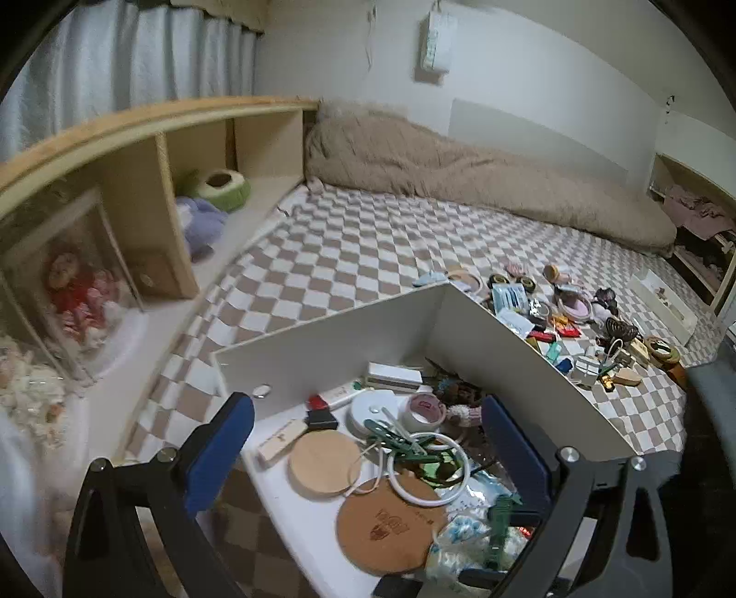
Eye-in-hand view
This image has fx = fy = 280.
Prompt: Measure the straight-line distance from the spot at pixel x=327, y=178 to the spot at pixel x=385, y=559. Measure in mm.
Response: 969

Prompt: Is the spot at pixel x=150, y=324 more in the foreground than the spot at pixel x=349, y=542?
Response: No

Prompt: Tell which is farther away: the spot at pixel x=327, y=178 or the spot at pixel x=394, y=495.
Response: spot at pixel x=327, y=178

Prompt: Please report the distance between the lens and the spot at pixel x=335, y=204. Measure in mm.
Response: 755

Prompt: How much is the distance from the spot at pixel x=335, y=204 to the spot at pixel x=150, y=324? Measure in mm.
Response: 587

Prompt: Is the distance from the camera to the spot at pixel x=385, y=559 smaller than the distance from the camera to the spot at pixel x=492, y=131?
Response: Yes

